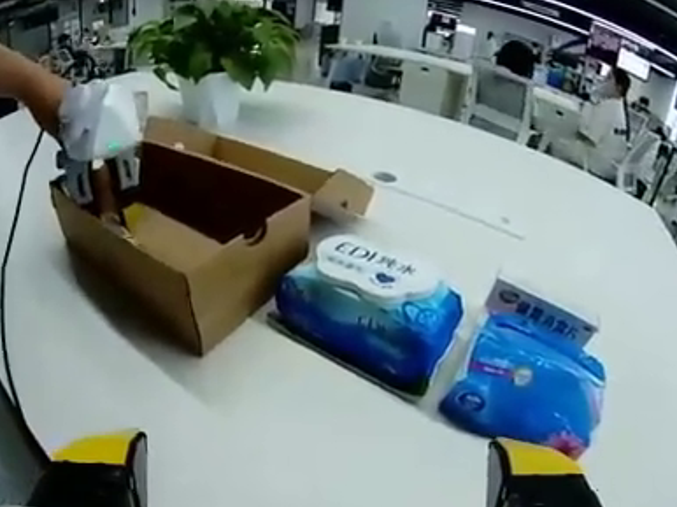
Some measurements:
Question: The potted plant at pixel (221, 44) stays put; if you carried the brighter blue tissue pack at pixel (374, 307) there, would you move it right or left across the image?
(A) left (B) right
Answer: (A)

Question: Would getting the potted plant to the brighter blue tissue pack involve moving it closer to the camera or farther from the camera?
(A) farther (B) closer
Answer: (B)

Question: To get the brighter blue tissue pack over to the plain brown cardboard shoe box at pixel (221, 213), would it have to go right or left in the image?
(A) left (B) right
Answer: (A)

